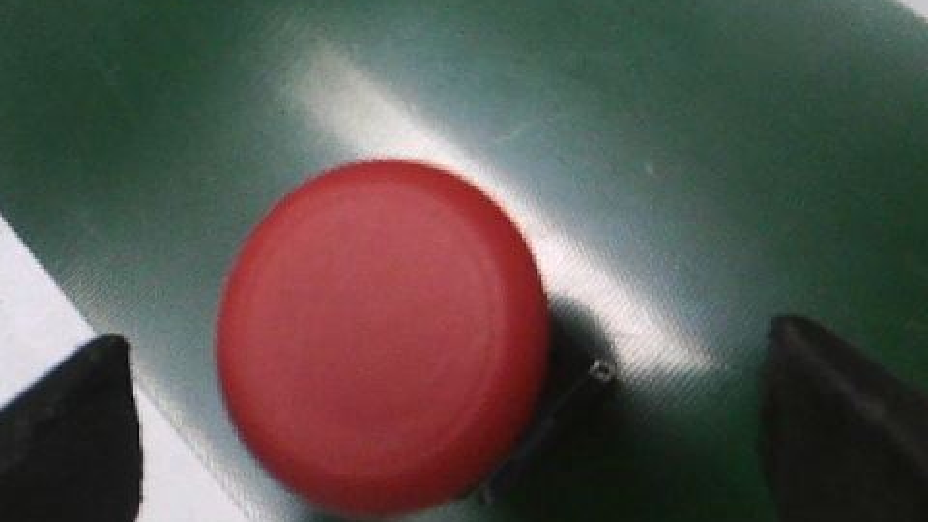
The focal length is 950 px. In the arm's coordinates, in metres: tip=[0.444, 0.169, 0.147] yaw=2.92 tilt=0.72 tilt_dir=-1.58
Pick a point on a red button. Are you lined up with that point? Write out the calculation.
Red button: at (381, 331)
Going straight down, the gripper lands at: (466, 401)
Gap right in the image ≈ -0.003 m
Gap up in the image ≈ 0.004 m
Image right, in the arm's axes = (cos(yaw), sin(yaw)) = (cos(2.92), sin(2.92)) = (-0.976, 0.220)
Image up, in the arm's axes = (-sin(yaw), cos(yaw)) = (-0.220, -0.976)
Move = gap right · image right + gap up · image up = -0.003 · (-0.976, 0.220) + 0.004 · (-0.220, -0.976) = (0.002, -0.005) m
New position = tip + move = (0.444, 0.169) + (0.002, -0.005) = (0.446, 0.164) m
Distance to move = √(0.002² + (-0.005)²) = 0.005 m
Lined up (within 0.02 m)? 0.005 < 0.02, so yes
